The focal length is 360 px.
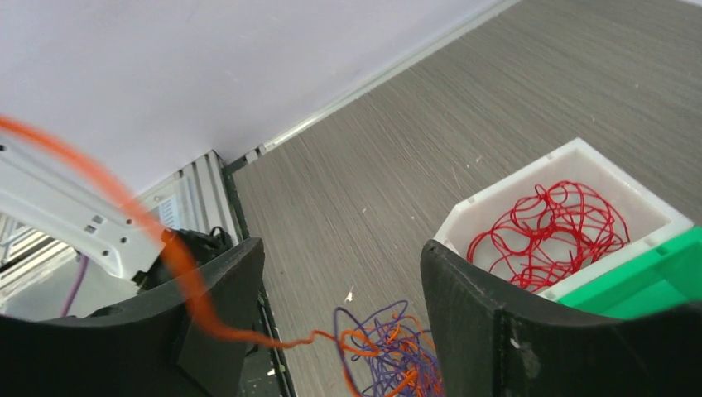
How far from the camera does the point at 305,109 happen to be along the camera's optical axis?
0.71m

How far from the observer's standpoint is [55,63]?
50.0 centimetres

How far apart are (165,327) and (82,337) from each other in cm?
2.2

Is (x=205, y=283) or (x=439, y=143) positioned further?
(x=439, y=143)

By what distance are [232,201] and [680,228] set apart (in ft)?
1.84

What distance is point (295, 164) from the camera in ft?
1.95

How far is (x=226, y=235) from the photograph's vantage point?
542 millimetres

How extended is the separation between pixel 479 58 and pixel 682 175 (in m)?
0.32

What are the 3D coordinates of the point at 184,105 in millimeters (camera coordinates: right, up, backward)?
(-280, 169, -614)

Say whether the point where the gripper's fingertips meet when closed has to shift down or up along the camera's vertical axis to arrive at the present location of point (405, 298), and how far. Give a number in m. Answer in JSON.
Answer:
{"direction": "down", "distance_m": 0.090}

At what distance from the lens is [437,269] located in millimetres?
119

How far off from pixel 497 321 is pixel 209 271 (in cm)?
7.7

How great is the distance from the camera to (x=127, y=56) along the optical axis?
53.0 cm

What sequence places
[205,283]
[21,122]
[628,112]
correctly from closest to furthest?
[205,283]
[628,112]
[21,122]

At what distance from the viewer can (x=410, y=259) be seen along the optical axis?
431mm

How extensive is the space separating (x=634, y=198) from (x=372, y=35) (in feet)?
1.68

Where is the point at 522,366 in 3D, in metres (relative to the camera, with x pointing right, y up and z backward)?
(0.031, -0.029, -0.063)

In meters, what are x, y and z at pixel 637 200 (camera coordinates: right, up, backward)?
(0.251, 0.002, -0.305)

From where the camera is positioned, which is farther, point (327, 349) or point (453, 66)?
point (453, 66)

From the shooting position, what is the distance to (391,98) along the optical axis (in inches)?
23.51

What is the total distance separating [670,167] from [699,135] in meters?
0.05

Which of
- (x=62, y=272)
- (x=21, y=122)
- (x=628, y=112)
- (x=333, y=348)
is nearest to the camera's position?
(x=333, y=348)

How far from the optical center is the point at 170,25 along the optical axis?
52.3 cm

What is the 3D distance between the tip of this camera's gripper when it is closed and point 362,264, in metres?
0.31

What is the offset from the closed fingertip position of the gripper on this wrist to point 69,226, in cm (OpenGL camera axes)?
(-23.9, -0.2, -16.0)

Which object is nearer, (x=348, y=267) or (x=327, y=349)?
(x=327, y=349)

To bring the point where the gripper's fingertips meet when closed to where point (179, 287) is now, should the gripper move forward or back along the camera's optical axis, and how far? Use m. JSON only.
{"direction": "back", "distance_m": 0.058}
